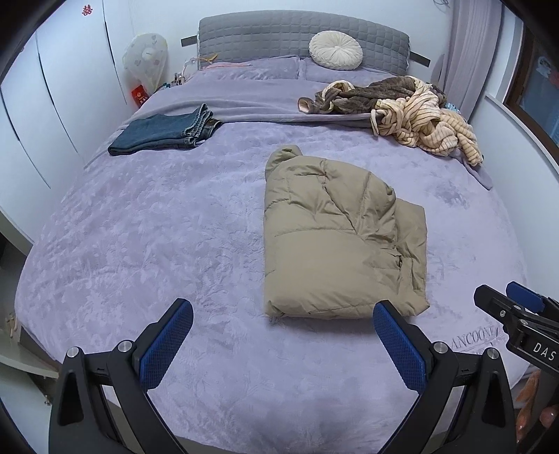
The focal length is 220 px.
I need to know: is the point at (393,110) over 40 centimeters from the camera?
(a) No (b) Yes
b
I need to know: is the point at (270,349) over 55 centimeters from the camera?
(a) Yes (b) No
b
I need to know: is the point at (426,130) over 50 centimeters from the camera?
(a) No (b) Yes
b
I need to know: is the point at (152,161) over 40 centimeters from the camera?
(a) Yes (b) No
a
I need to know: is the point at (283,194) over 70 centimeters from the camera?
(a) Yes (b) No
b
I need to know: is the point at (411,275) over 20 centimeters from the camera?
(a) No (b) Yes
b
